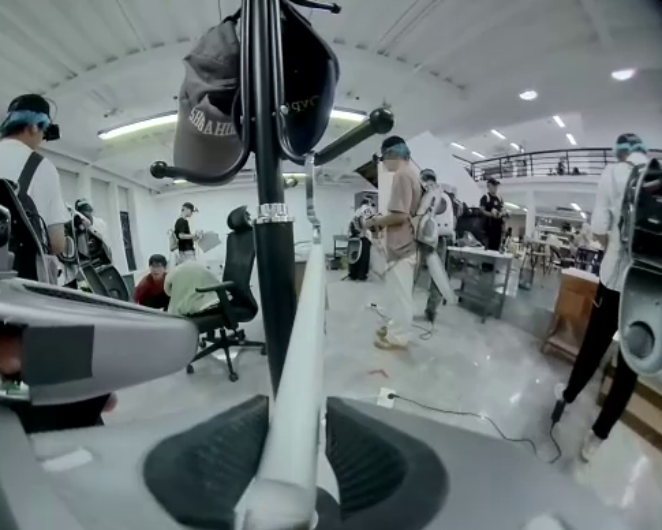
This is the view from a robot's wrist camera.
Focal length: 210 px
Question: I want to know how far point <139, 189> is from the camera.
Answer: ~386.0cm.

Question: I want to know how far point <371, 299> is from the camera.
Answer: ~306.4cm.

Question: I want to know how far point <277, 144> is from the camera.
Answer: ~22.8cm.

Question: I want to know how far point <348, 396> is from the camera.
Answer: ~116.3cm.

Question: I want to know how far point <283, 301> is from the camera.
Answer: ~24.9cm.

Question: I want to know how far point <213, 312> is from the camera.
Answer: ~132.6cm.

